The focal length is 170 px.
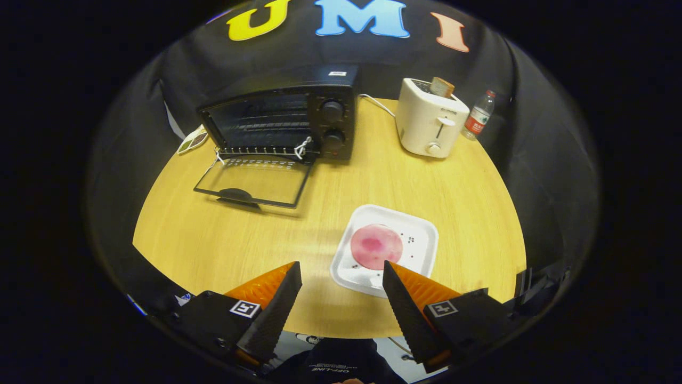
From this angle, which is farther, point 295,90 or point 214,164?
point 214,164

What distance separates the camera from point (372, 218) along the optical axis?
0.280m

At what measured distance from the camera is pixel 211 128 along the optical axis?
26.1 centimetres

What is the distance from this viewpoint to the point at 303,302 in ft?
0.594

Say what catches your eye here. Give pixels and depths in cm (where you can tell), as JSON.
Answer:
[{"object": "desk", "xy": [224, 240], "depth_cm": 23.5}, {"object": "toaster oven", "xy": [282, 120]}, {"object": "pink food", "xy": [375, 246], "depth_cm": 24.4}]

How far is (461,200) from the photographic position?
30.9 centimetres

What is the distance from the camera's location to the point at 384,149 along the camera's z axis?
0.394 meters

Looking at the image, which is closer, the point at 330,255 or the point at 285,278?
the point at 285,278

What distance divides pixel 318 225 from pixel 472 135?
0.591 meters

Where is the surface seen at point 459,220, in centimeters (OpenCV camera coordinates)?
(22.2, 5.7, 28.0)

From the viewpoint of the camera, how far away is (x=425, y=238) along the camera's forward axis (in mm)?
256

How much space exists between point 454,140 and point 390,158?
16.9 cm

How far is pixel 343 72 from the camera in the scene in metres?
0.247

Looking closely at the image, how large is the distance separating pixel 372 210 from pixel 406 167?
15.4 centimetres

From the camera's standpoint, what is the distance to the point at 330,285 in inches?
8.01

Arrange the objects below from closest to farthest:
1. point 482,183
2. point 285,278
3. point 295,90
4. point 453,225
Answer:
point 285,278 < point 295,90 < point 453,225 < point 482,183

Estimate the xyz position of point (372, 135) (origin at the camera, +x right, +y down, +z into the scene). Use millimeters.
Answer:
(70, -179, 429)

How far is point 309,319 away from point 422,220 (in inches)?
9.78
